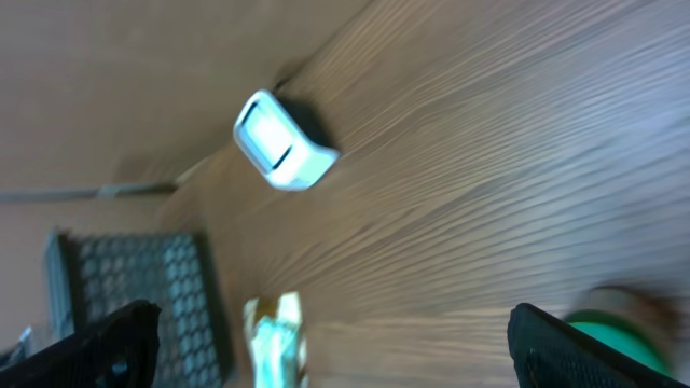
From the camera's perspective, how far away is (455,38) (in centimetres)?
34.8

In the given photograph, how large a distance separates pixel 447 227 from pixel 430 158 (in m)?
0.076

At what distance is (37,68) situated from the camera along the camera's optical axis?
0.409 metres

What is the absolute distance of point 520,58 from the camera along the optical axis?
0.308 meters

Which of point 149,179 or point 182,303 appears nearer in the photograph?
point 182,303

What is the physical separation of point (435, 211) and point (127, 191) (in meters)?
0.891

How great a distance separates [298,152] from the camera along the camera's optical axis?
1.468 feet

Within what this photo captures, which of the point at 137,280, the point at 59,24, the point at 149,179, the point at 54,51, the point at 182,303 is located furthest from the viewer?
the point at 149,179

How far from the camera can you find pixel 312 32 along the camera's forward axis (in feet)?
1.484

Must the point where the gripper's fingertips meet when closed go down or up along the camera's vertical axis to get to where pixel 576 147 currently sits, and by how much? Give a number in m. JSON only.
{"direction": "up", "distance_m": 0.072}

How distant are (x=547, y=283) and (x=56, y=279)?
0.719m

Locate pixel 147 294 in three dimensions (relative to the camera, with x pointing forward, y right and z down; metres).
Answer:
(0.657, -0.368, 0.194)

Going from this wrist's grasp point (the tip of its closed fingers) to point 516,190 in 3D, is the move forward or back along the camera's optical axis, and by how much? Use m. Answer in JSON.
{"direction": "forward", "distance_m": 0.222}

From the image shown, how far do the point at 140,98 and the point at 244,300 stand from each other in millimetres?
410

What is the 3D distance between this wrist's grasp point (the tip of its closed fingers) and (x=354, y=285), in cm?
39.0

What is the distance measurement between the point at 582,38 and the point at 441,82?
0.125 meters

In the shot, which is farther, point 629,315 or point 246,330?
point 246,330

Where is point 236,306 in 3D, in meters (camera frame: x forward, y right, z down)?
(0.720, -0.217, 0.236)

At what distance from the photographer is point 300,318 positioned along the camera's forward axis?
56.6cm

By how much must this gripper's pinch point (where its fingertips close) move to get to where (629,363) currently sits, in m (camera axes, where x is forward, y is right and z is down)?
(-0.032, 0.052, -0.004)

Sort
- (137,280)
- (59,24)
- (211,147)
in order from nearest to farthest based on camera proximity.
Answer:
(59,24)
(137,280)
(211,147)

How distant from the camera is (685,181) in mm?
239

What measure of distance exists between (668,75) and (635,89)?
18 millimetres

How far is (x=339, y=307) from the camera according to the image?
19.62 inches

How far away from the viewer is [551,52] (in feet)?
0.950

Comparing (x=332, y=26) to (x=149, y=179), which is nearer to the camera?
(x=332, y=26)

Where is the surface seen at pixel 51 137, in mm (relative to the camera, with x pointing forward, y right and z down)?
(573, -481, -91)
